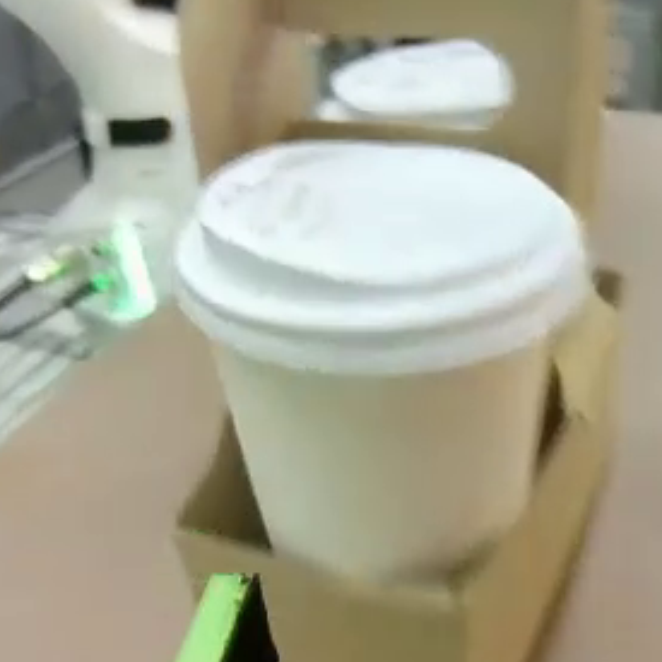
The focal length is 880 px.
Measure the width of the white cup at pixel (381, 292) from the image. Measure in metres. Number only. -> 0.082
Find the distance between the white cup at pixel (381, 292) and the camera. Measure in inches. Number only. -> 6.1
